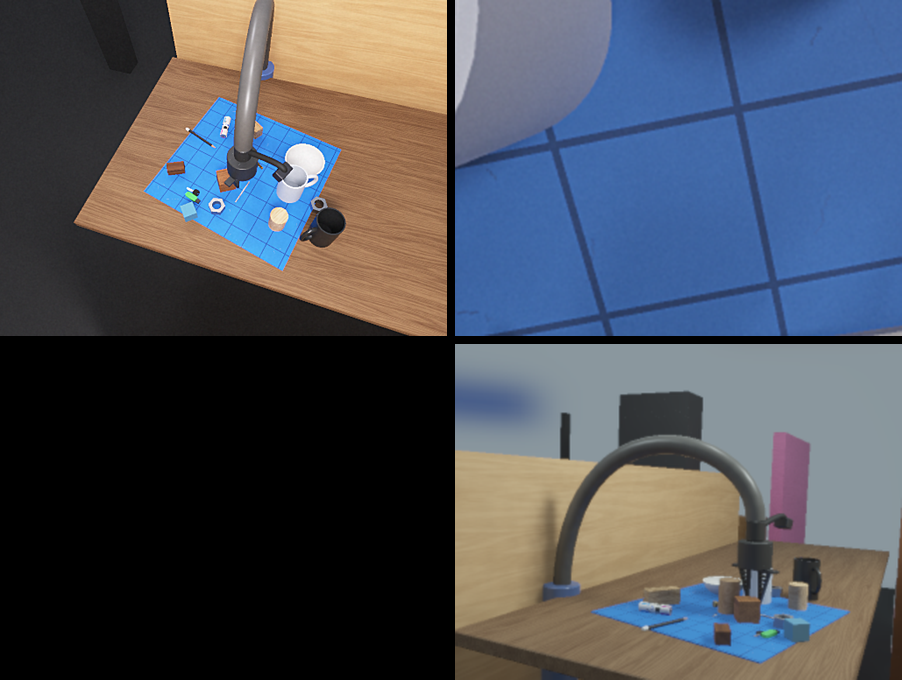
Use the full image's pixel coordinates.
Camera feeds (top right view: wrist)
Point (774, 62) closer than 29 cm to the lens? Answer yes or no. Yes
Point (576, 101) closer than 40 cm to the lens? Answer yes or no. Yes
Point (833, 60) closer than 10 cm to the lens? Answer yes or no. No
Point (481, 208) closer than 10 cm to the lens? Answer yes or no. No
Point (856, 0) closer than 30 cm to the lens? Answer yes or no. Yes
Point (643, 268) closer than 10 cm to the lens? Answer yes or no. No
